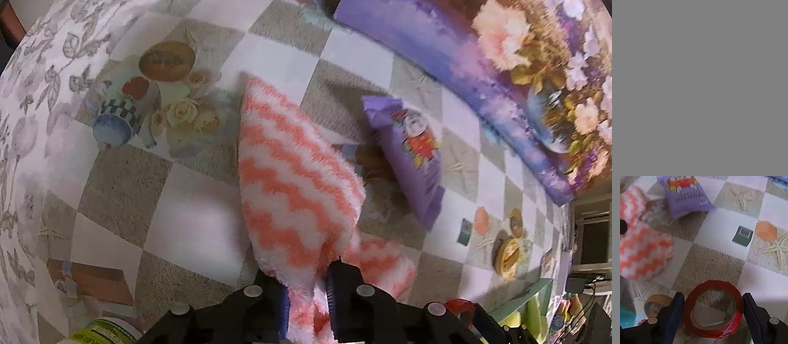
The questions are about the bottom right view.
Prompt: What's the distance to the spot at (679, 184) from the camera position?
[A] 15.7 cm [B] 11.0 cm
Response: [A]

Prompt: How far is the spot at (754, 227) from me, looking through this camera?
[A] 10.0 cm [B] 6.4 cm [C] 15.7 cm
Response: [C]

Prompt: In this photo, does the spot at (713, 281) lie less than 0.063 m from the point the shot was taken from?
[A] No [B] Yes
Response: [A]

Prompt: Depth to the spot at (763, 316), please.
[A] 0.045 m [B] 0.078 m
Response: [B]

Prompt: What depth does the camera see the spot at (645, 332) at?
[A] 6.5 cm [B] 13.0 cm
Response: [A]

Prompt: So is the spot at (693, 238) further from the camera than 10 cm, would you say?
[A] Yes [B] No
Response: [A]

